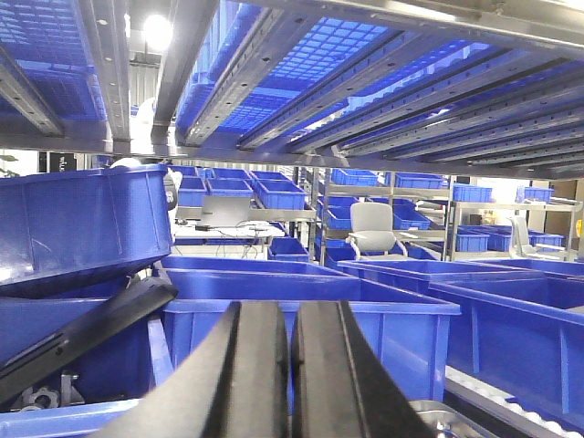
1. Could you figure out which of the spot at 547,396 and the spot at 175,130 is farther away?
spot at 175,130
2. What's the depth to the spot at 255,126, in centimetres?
115
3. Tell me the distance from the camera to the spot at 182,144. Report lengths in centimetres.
124
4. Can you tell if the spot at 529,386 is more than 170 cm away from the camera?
No
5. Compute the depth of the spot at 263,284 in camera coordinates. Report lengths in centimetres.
102
